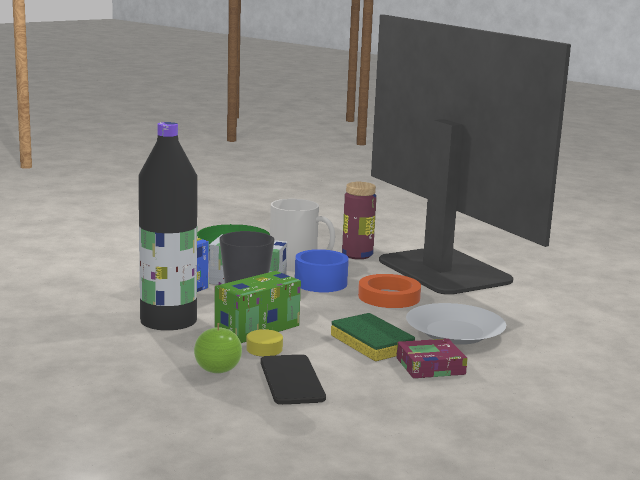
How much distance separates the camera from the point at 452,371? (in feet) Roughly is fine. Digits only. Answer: 5
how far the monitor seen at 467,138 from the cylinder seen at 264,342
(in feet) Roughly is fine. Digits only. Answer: 2
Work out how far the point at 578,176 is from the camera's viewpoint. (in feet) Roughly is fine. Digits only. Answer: 9
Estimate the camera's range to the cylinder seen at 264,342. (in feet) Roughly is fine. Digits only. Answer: 5
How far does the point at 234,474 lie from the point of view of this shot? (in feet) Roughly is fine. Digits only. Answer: 4
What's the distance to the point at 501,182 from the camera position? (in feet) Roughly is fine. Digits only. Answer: 6
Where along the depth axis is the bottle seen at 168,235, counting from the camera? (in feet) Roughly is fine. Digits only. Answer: 5
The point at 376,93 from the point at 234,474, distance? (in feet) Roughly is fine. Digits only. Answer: 3
